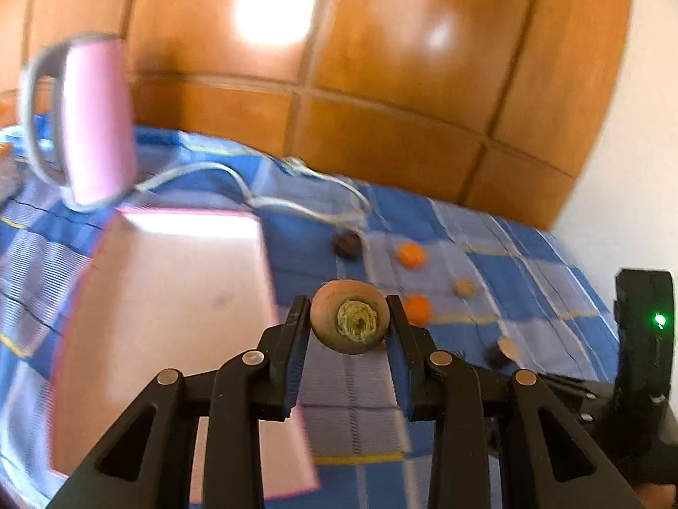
Prompt: Jaw opening for the carrot? Reply in plain English.
Response: The true width of the carrot is 0.029 m.

Prompt: Which is further off, the carrot or the tray? Reply in plain English.
Response: Of the carrot and the tray, the one farther from the camera is the tray.

